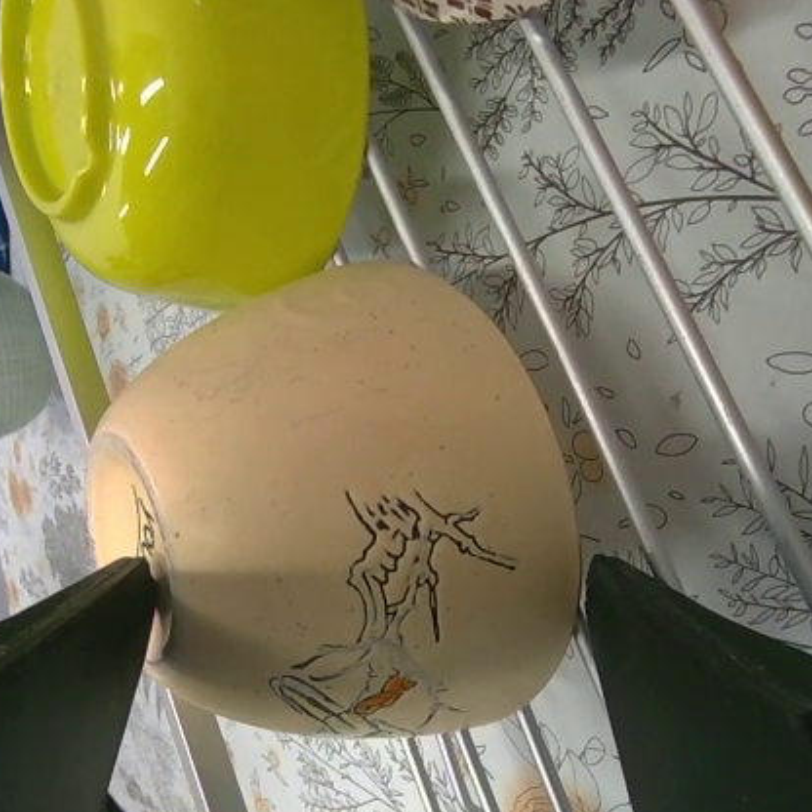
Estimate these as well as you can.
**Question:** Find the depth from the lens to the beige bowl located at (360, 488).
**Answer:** Approx. 12.9 cm.

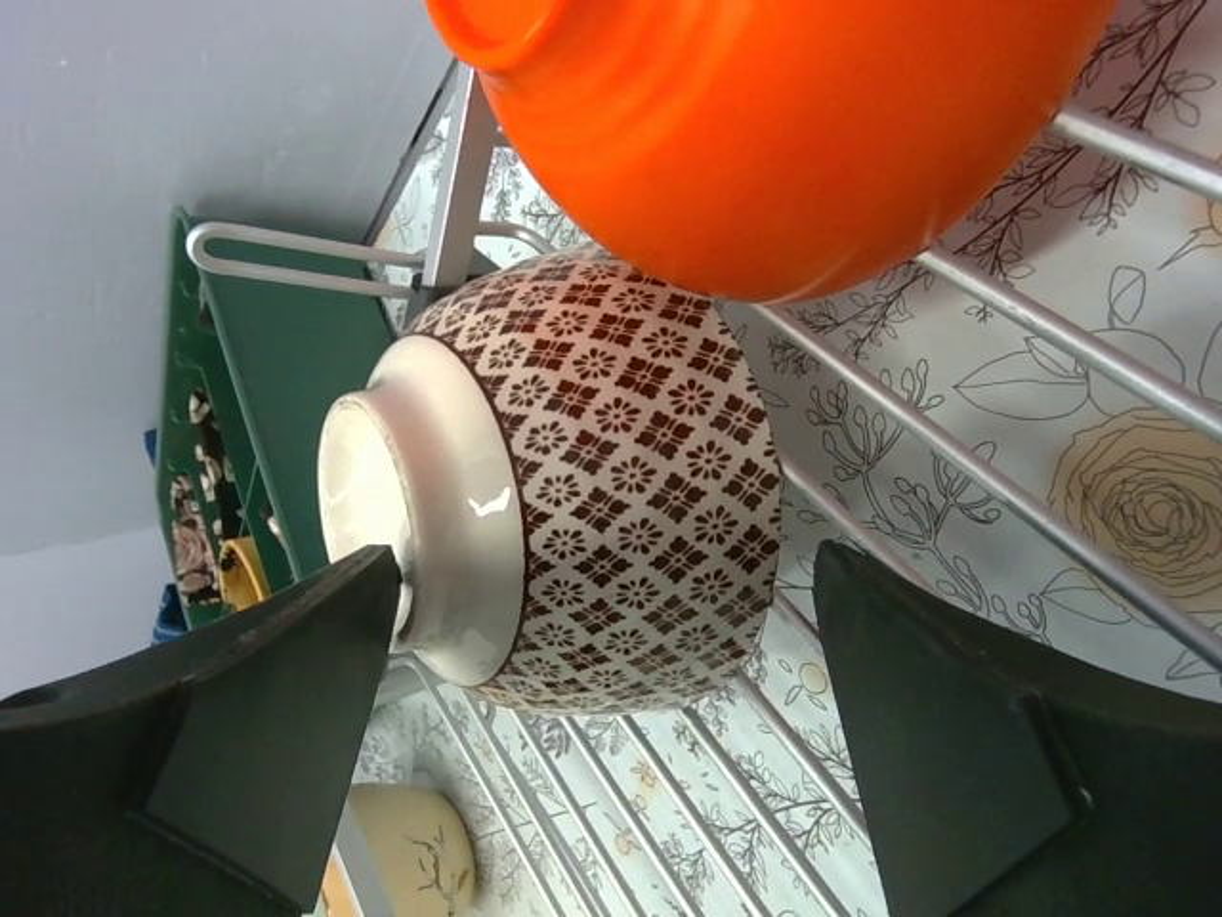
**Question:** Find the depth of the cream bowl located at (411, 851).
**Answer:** Approx. 36.8 cm.

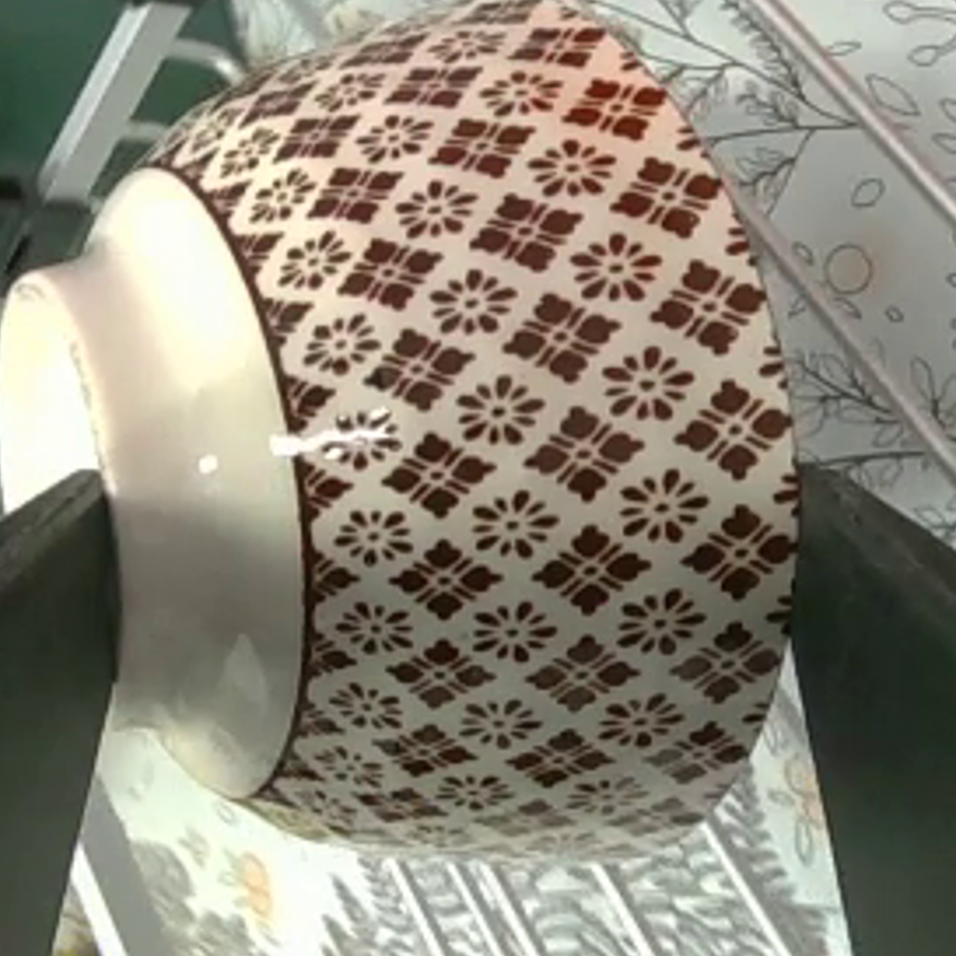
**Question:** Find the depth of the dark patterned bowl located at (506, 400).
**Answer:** Approx. 13.4 cm.

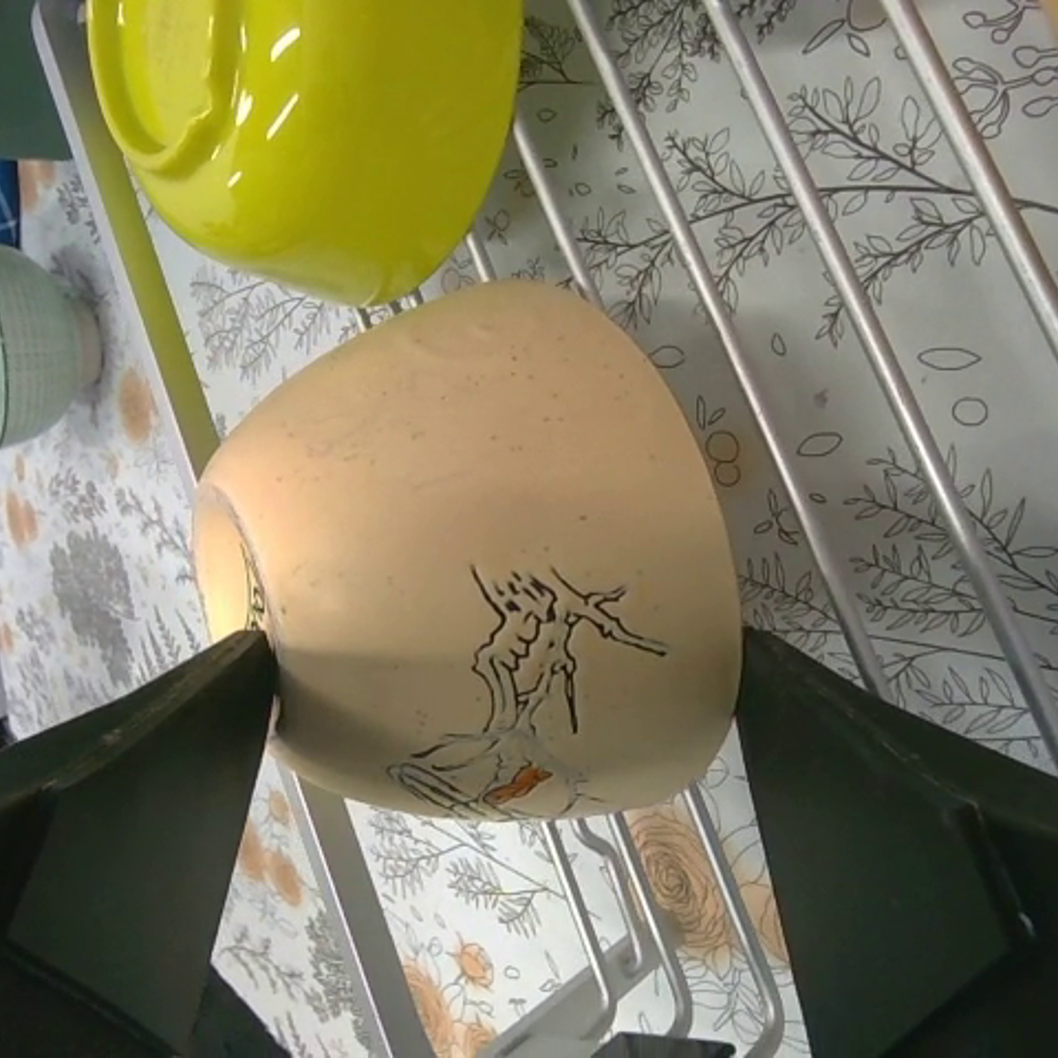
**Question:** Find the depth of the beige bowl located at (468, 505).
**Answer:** Approx. 13.3 cm.

